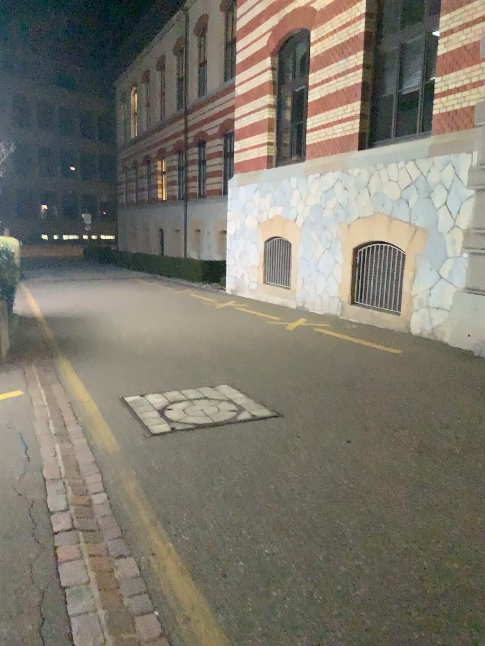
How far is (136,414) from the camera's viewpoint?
4469mm

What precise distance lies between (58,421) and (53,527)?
1.65 meters

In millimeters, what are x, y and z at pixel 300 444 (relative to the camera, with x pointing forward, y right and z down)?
(3844, 422, 917)

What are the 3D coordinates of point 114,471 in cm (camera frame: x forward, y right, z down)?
(339, -80, 98)

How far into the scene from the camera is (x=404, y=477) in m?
3.30

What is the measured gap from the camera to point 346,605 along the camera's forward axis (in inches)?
85.1

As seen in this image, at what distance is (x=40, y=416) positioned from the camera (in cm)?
434

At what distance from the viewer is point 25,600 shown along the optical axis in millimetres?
2145

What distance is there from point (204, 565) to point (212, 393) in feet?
8.47

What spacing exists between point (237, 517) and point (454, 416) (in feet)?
7.52

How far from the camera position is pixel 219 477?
3334 millimetres

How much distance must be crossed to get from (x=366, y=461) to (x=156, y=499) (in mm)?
1388

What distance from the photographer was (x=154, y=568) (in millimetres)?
2418

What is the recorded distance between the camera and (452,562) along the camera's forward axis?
8.01 feet

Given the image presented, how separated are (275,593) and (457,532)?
3.41 ft

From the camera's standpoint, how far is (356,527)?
9.00 feet

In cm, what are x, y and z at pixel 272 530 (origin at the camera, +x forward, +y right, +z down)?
(273, 16, 109)
